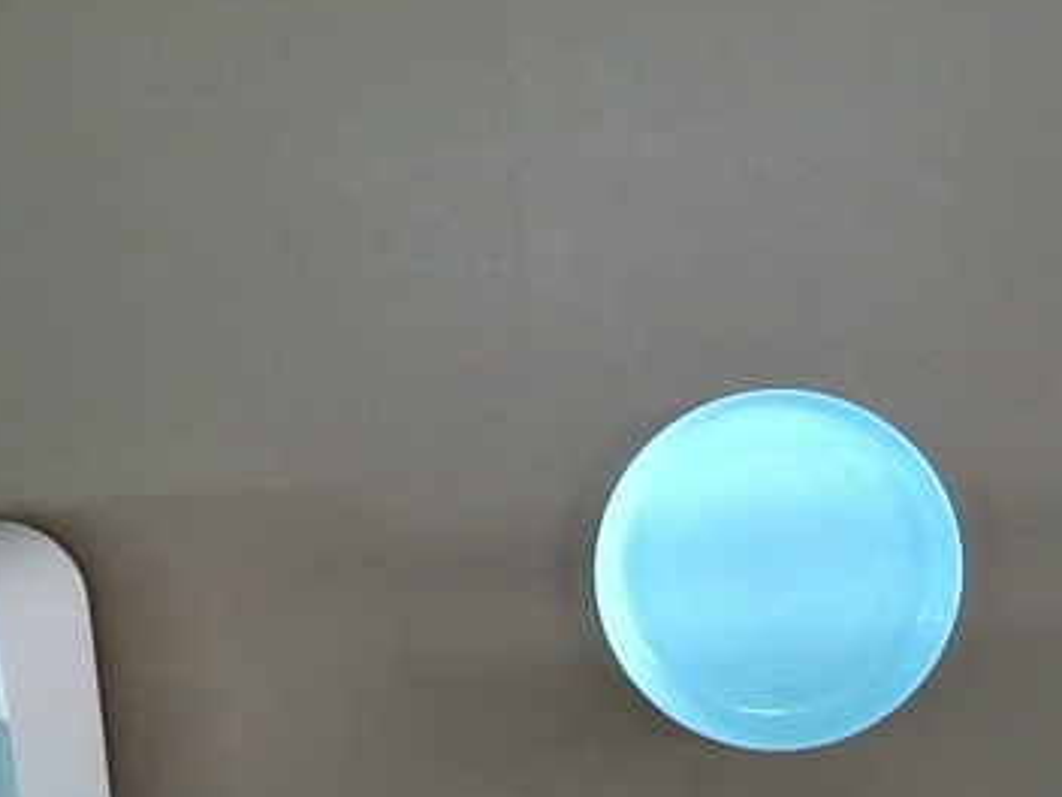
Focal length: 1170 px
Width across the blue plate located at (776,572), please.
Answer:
18.3 cm
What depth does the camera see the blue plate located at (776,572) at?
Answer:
59.9 cm
